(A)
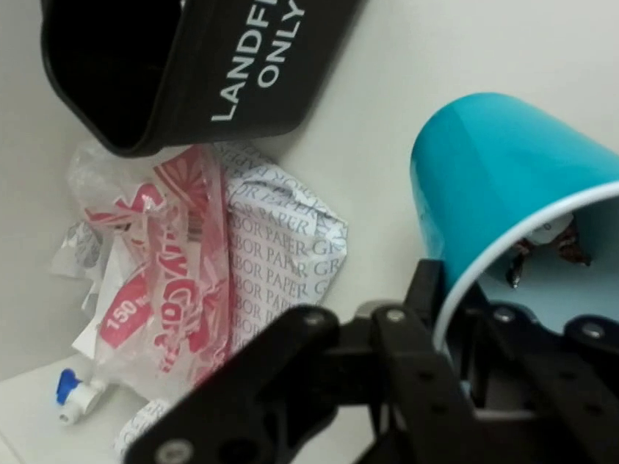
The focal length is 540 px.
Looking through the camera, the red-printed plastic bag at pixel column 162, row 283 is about 0.449 metres away.
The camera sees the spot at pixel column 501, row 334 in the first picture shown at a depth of 0.115 metres.
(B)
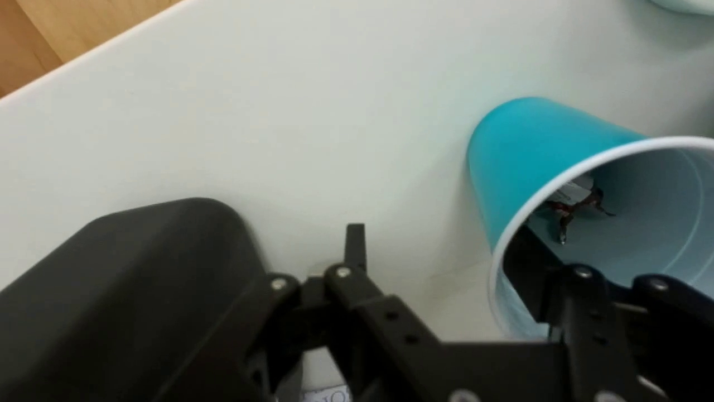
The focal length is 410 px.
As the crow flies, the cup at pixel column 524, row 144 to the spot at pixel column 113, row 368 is 0.175 metres.
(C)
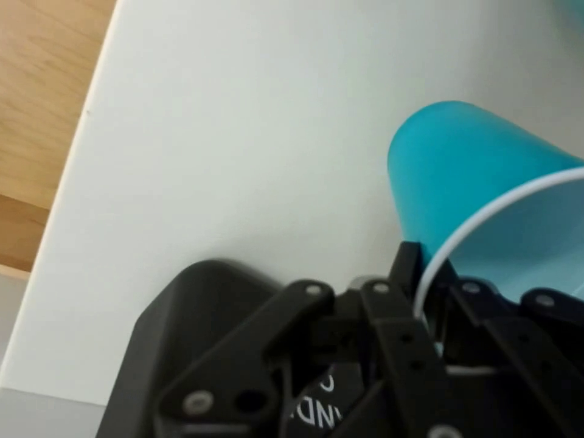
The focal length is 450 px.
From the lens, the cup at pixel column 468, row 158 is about 0.155 metres away.
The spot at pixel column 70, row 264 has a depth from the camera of 0.351 metres.
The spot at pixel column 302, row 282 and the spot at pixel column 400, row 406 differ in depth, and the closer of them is the spot at pixel column 400, row 406.
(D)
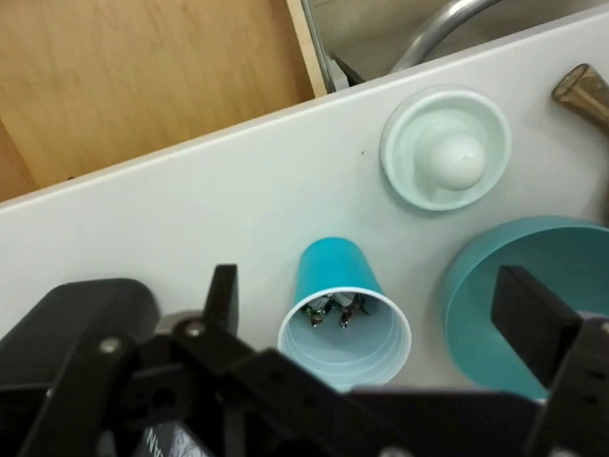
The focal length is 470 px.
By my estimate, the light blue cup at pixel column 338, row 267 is 0.375 metres from the camera.
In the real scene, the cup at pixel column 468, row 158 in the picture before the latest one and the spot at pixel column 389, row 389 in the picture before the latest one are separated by 0.101 metres, point to point.
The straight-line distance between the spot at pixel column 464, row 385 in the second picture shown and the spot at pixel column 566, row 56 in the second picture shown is 0.207 metres.
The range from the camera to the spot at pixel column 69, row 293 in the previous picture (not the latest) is 0.370 metres.
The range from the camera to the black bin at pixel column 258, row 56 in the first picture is 0.349 metres.
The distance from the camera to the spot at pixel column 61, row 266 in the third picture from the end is 0.206 metres.
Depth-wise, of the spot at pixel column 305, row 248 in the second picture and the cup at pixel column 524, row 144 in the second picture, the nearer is the cup at pixel column 524, row 144 in the second picture.
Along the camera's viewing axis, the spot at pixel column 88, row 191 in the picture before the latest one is 0.313 metres out.
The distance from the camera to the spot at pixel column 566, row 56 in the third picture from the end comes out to 0.220 metres.
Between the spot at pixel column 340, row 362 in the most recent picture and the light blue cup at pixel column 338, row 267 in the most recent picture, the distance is 0.095 metres.
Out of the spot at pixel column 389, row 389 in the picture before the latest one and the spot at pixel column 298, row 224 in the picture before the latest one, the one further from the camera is the spot at pixel column 298, row 224 in the picture before the latest one.
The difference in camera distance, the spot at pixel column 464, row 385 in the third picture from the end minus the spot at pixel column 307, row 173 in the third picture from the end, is -0.186 metres.
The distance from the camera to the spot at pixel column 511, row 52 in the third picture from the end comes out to 0.220 metres.
